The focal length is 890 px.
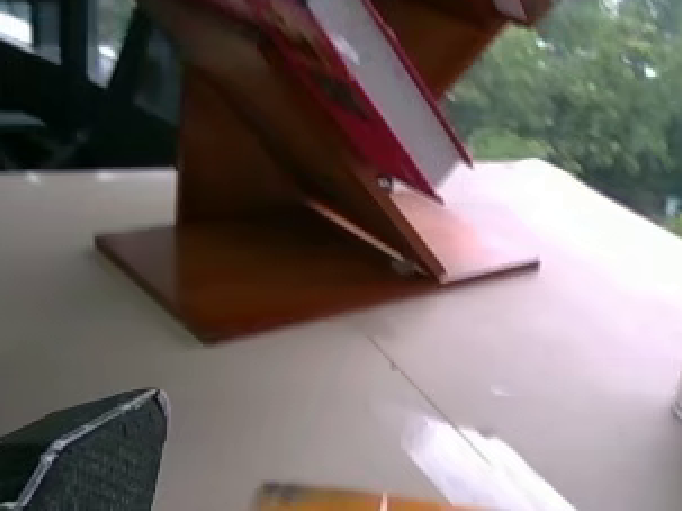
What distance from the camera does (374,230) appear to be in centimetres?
61.7

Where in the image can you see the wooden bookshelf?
[325,241]

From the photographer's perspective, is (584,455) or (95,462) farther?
(584,455)

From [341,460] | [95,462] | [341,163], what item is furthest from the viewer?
[341,163]

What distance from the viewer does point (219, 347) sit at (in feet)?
1.60

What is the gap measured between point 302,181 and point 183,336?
0.616 feet

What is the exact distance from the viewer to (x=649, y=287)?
0.66 meters

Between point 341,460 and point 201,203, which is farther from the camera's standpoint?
point 201,203

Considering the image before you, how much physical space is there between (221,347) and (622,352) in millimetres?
251

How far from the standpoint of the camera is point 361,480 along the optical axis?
390mm

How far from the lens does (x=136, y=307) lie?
52.2cm

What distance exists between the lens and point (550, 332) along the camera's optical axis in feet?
1.84

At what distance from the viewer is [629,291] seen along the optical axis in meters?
0.65

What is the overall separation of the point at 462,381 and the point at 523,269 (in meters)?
0.19

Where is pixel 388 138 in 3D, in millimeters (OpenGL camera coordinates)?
(25, 60, -462)

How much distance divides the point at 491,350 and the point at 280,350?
12.8cm

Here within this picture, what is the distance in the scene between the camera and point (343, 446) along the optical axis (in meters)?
0.41

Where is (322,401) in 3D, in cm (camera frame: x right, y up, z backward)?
(-0.9, -7.5, -45.1)
